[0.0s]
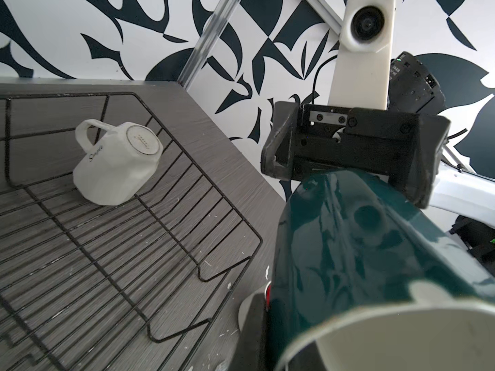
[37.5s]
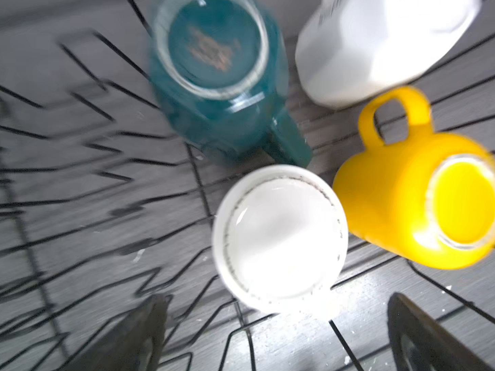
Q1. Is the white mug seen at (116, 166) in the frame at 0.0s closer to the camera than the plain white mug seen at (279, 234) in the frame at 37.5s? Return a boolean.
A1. false

